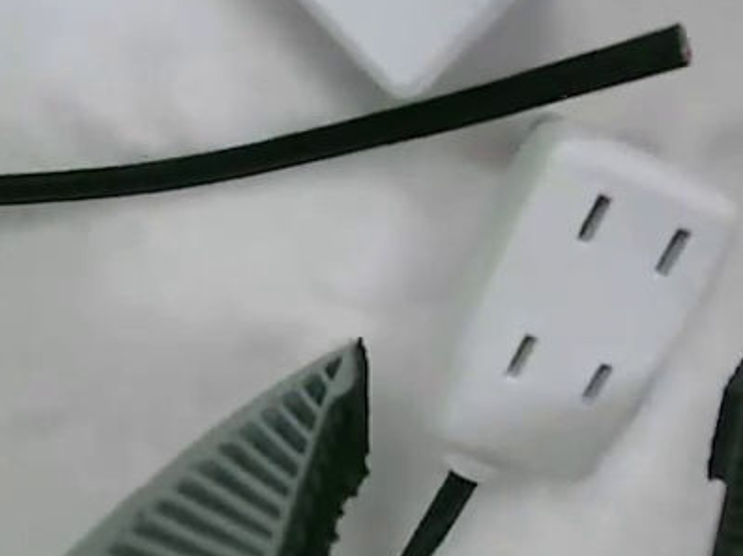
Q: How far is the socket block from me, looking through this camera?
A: about 12.8 centimetres
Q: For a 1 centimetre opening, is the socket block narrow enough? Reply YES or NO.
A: NO
